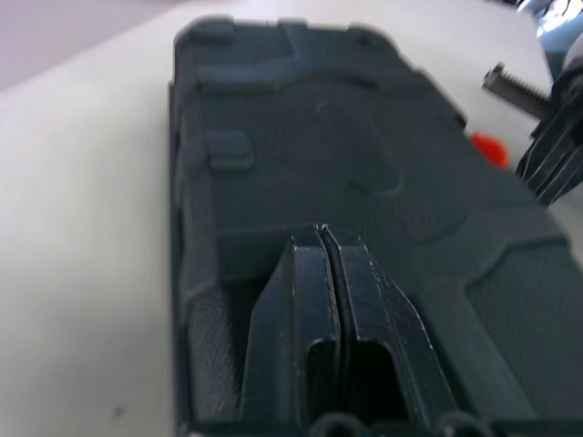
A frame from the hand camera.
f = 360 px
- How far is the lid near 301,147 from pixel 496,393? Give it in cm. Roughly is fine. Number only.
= 9
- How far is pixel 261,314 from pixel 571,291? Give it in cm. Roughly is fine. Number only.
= 10
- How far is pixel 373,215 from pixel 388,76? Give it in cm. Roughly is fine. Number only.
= 9
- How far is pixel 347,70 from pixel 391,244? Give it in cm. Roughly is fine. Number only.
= 10
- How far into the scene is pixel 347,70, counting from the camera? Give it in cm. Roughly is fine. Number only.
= 17
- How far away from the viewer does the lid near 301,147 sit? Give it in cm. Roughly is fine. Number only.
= 13
